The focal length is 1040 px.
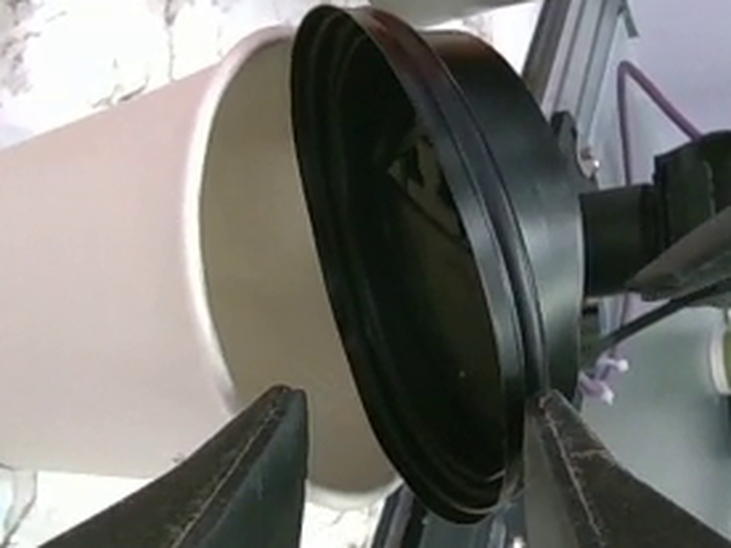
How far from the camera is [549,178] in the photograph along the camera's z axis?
15.3 cm

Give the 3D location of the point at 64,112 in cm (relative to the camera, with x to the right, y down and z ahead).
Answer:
(-8.2, -4.5, 29.4)

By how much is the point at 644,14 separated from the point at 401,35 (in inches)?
28.76

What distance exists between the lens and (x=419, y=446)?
0.154 m

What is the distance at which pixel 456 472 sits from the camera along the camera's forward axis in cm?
15.6

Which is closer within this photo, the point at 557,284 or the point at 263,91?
the point at 557,284

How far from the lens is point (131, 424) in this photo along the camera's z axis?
172mm

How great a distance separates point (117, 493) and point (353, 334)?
0.163 m

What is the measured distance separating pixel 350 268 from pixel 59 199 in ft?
0.176

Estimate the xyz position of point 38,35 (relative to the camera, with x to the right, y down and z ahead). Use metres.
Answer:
(-0.088, -0.064, 0.289)

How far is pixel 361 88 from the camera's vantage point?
0.163 m

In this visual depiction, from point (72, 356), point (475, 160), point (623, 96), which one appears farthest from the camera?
point (623, 96)

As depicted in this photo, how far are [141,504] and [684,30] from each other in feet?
2.650

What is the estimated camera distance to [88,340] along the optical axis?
0.550 feet

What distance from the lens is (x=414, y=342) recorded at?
0.158 meters

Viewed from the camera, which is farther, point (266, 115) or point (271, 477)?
point (266, 115)

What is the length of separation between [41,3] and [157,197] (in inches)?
6.22

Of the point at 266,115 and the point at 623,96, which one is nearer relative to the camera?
the point at 266,115

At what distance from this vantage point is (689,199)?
53.5cm

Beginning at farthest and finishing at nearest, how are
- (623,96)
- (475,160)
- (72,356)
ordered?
1. (623,96)
2. (72,356)
3. (475,160)

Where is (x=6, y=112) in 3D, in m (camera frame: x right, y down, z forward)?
(-0.092, -0.042, 0.276)

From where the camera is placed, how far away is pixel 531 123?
0.154 m

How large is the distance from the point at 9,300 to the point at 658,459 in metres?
0.660
